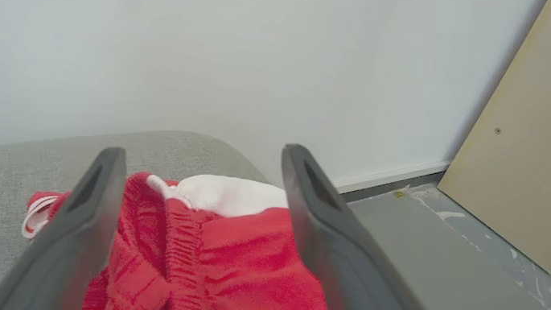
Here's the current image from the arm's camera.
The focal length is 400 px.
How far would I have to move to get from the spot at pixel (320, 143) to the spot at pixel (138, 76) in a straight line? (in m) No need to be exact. 0.37
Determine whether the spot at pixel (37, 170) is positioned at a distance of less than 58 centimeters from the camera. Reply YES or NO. YES
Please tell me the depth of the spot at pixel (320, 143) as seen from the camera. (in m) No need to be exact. 0.75
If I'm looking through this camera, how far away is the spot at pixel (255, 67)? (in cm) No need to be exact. 58
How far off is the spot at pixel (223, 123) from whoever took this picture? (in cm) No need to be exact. 61
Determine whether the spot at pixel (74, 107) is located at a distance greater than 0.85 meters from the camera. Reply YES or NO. NO
